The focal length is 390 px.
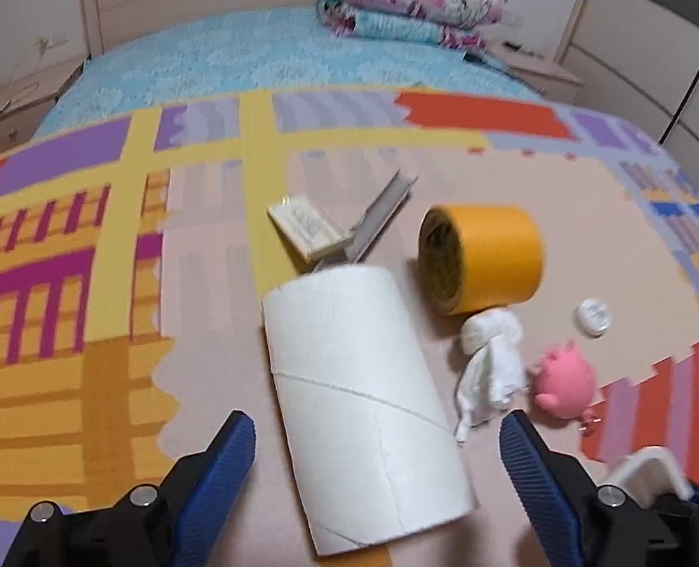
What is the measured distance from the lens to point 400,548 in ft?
0.382

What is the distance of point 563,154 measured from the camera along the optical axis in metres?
0.290

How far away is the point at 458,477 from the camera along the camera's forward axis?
0.359 ft

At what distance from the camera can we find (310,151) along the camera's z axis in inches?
9.58

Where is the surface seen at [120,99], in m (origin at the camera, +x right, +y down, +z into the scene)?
(-0.629, -0.512, 0.842)

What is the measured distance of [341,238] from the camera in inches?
6.89

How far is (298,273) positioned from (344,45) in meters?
1.234

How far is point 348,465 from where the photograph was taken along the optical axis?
0.106 metres

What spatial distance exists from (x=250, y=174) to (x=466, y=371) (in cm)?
16.5

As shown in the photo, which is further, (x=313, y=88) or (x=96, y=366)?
(x=313, y=88)

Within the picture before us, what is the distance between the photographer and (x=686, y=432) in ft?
0.484

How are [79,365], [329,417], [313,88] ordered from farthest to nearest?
1. [313,88]
2. [79,365]
3. [329,417]

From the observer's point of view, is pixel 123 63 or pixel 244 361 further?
pixel 123 63

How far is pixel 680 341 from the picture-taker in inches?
7.32

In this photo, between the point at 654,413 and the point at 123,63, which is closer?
the point at 654,413

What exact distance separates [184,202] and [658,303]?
0.308 m

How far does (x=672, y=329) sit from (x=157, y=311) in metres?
0.302

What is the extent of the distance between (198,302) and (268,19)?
1.601m

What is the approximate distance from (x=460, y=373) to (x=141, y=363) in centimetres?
14.0

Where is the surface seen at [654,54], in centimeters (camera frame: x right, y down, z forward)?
(140.0, -115.0, 117.5)

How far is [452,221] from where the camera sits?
6.01 inches

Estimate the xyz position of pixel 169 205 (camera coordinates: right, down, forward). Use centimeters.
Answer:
(-10.4, -4.6, 20.5)

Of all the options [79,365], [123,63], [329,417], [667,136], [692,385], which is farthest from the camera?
[667,136]
